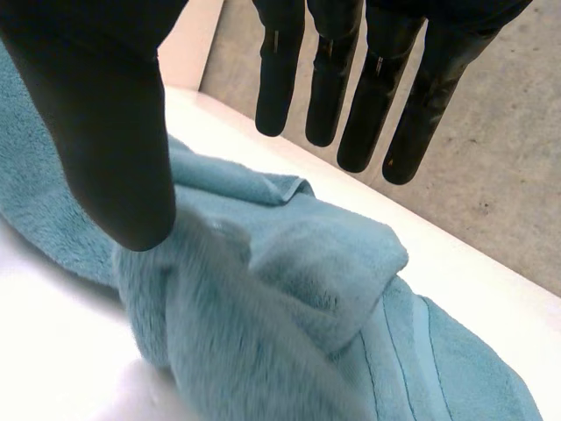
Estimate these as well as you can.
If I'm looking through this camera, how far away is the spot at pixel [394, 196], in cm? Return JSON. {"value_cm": 70.6}
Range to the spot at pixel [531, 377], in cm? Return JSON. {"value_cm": 37.8}
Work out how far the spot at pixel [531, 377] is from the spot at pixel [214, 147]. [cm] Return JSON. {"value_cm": 54.7}
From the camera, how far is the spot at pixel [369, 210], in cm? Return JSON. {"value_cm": 60.6}
